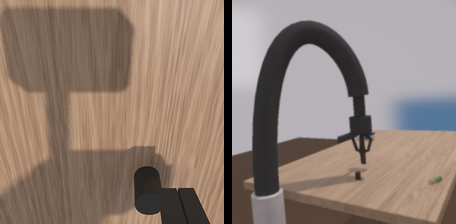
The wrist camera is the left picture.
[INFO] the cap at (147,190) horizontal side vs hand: Left
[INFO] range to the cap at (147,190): 116mm
